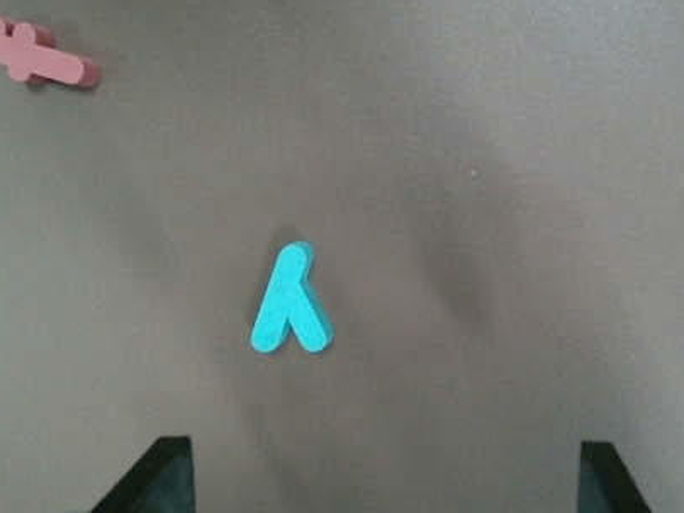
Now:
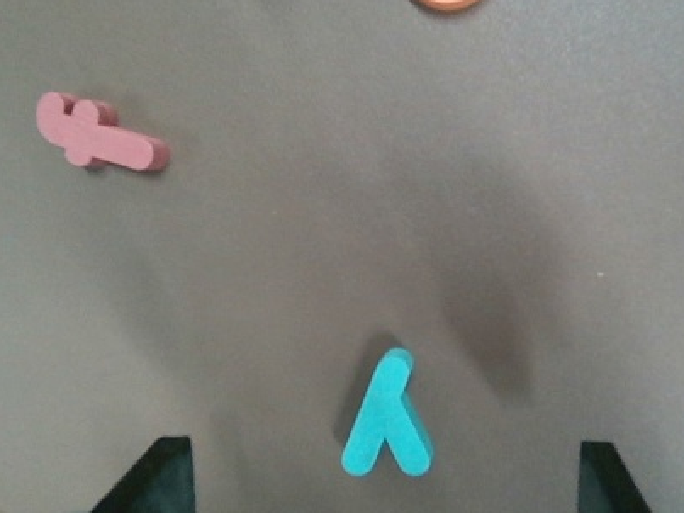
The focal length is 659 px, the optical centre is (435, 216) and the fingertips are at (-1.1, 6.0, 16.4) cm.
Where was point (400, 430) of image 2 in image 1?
[300, 311]
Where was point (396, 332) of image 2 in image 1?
[298, 226]
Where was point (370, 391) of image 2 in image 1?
[274, 277]
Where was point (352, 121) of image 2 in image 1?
[257, 40]
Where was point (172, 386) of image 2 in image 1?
[103, 280]
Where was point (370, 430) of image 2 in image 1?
[275, 311]
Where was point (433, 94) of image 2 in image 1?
[325, 14]
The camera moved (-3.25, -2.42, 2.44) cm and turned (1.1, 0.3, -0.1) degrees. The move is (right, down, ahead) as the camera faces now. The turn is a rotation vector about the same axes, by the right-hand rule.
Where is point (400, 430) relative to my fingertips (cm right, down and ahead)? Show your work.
Same point in image 1: (300, 311)
Lens distortion: small
With the camera's turn undone = (300, 311) rotated by (-1.1, -0.3, 0.1) degrees = (296, 324)
Parallax in y = 324 - 430 = -106 px
Pixels from centre = 324 - 216 = 108 px
Depth = (focal length * move down - pixels from centre * move ahead) / parallax = (659 * (-2.42) - 108 * 2.44) / (-106) = (-1594.78 - 263.52) / (-106) = -1858.3 / (-106) = 17.5 cm
Right of the camera = (x - centre x) * depth / focal length = (400 - 435) * 17.5 / 659 = -0.9 cm
Down from the camera = (y - centre y) * depth / focal length = (430 - 216) * 17.5 / 659 = 5.7 cm
From the fingertips = (right, down, depth) - fingertips = (-0.9, 5.7, 17.5) - (-1.1, 6.0, 16.4) = (0.2, -0.3, 1.1) cm
Between the fingers? maybe
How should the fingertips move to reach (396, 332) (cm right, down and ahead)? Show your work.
Same point in image 1: (298, 226)
Lens distortion: small
With the camera's turn undone = (298, 226) rotated by (-1.1, -0.3, 0.1) degrees = (294, 238)
Parallax in x = 294 - 396 = -102 px
Pixels from centre = 294 - 435 = -141 px
Depth = (focal length * move right - pixels from centre * move ahead) / parallax = (659 * (-3.25) - (-141) * 2.44) / (-102) = (-2141.75 - (-344.04)) / (-102) = -1797.71 / (-102) = 17.6 cm
Right of the camera = (x - centre x) * depth / focal length = (396 - 435) * 17.6 / 659 = -1.0 cm
Down from the camera = (y - centre y) * depth / focal length = (332 - 216) * 17.6 / 659 = 3.1 cm
From the fingertips = (right, down, depth) - fingertips = (-1.0, 3.1, 17.6) - (-1.1, 6.0, 16.4) = (0.1, -2.9, 1.2) cm
Between the fingers? no
